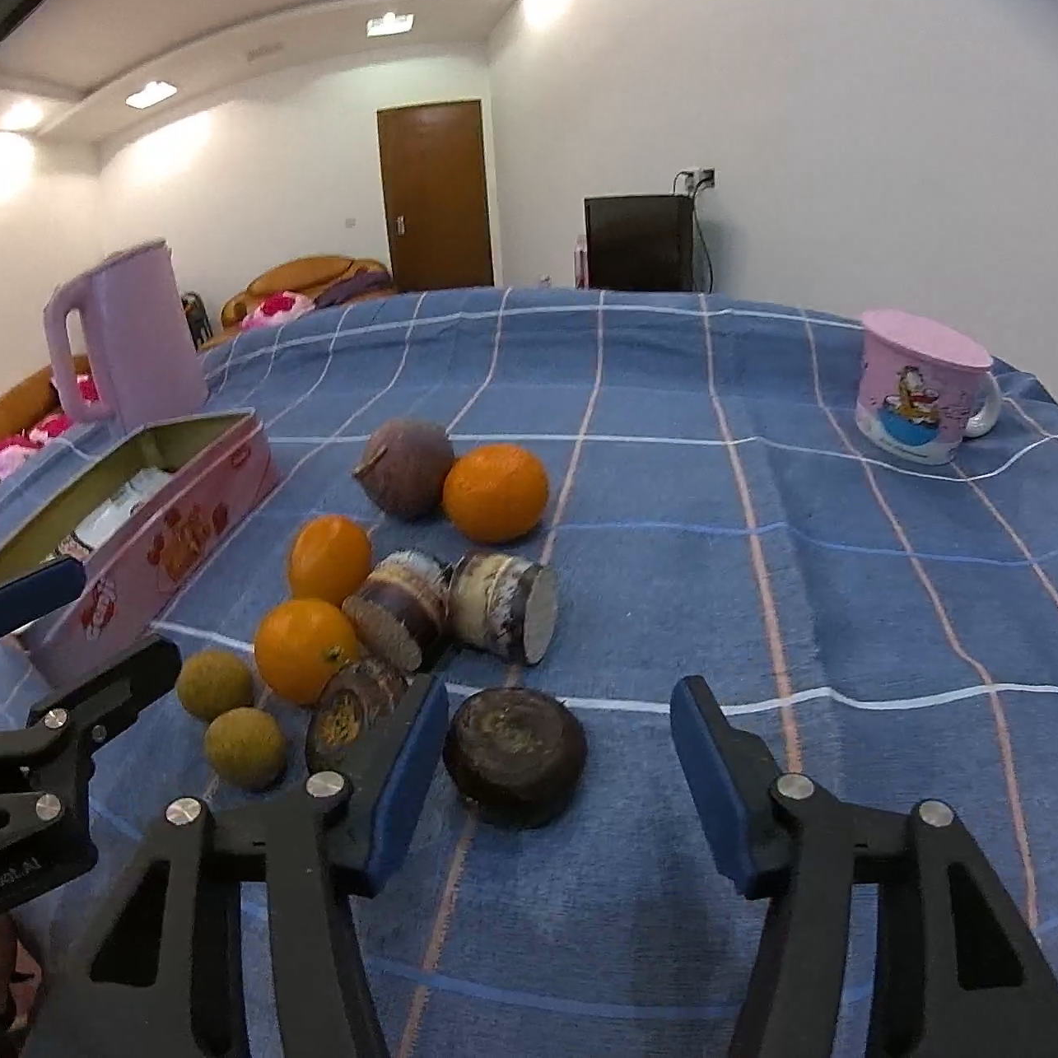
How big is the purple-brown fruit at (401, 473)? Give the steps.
Physical span ≈ 4.7 cm
Opposite edges: (386, 516), (420, 419)
Apparent span = sqrt((420 - 386)^2 + (516 - 419)^2) = 103 px
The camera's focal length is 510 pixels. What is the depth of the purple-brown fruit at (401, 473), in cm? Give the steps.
Depth = focal length * physical span / apparent span = 510 * 4.7 / 103 = 23.3 cm
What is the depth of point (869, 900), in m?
0.091
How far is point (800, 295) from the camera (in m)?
1.124
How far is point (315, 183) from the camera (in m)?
2.934
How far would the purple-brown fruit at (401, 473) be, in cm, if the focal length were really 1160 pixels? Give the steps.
Depth = focal length * physical span / apparent span = 1160 * 4.7 / 103 = 52.9 cm
